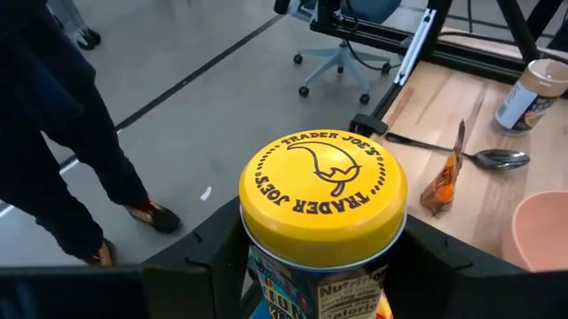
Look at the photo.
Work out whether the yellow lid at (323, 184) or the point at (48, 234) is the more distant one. The point at (48, 234)
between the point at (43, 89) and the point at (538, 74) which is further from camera The point at (43, 89)
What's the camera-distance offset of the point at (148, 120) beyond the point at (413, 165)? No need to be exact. 132 cm
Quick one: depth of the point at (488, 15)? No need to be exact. 246 cm
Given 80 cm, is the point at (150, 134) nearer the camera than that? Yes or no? No
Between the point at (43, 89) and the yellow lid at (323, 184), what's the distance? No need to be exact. 78 cm
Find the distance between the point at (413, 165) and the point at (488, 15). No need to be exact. 284 cm
